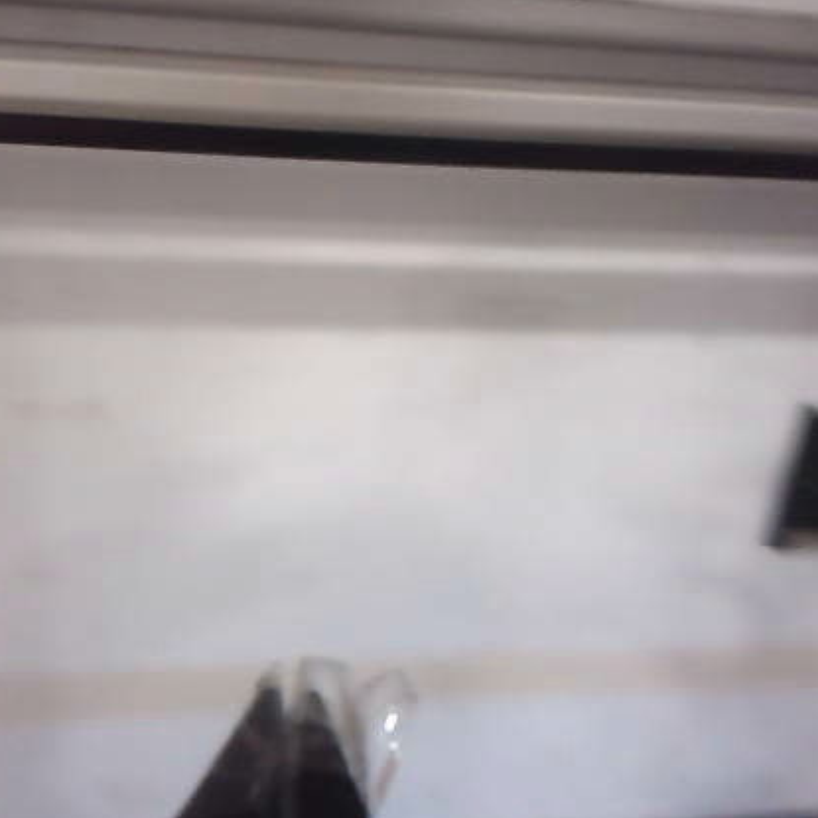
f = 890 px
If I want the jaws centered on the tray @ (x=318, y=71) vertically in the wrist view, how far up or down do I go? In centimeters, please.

up 0.8 cm

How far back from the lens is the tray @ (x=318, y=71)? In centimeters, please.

35.0 cm

